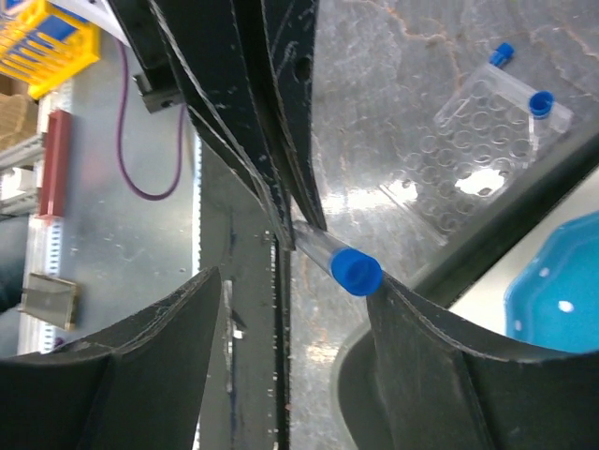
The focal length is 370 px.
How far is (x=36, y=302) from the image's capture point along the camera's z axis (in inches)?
25.76

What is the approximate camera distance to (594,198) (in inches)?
9.67

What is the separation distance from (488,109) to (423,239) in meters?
0.127

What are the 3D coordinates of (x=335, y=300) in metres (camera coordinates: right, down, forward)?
(0.038, 0.076, 0.373)

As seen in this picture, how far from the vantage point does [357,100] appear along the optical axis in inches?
15.19

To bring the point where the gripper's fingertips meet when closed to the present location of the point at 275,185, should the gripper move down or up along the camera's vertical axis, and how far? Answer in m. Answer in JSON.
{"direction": "up", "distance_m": 0.037}

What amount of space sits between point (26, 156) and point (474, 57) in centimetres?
79.9

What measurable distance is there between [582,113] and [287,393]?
0.371 metres

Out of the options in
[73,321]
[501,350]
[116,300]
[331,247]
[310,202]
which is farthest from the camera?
[73,321]

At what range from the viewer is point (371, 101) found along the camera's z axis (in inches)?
14.88

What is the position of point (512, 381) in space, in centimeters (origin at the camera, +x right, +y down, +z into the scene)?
(3.0, 2.2, 5.0)

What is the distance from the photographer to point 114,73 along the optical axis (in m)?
0.630

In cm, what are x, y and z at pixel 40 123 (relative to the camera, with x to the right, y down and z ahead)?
(-53.0, -21.1, 74.6)

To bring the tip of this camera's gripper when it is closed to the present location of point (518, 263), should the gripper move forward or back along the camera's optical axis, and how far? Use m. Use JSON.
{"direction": "forward", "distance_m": 0.115}

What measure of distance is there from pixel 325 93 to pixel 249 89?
0.994ft

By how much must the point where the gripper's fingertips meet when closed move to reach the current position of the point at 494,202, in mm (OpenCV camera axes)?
(139, -37, 104)

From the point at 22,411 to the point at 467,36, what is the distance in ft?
1.313

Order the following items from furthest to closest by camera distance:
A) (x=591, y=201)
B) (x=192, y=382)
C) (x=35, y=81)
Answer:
(x=35, y=81) → (x=591, y=201) → (x=192, y=382)

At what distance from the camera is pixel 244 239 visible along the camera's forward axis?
0.439 meters

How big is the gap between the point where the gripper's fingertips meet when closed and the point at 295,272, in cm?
25.5

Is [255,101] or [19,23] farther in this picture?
[19,23]

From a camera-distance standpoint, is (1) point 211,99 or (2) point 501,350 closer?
(2) point 501,350

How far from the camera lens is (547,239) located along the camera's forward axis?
23.5 cm

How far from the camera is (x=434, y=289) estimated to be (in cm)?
29.2

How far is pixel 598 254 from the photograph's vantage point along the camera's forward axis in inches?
9.06

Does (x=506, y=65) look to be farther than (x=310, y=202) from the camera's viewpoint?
Yes

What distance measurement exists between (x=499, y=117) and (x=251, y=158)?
0.873 feet
